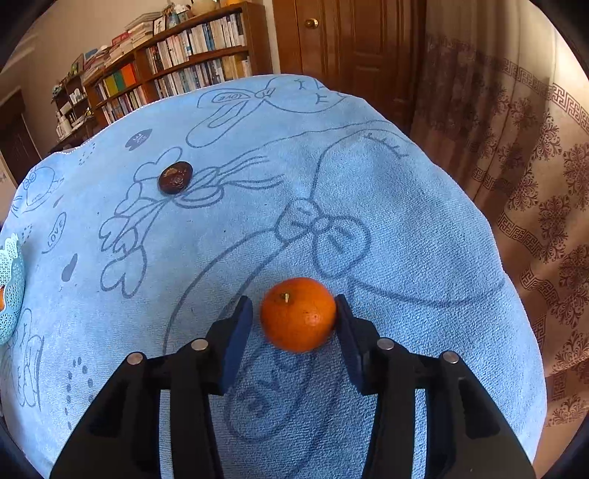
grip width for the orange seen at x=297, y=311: 0.036m.
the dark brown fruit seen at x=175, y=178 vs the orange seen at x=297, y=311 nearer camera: The orange.
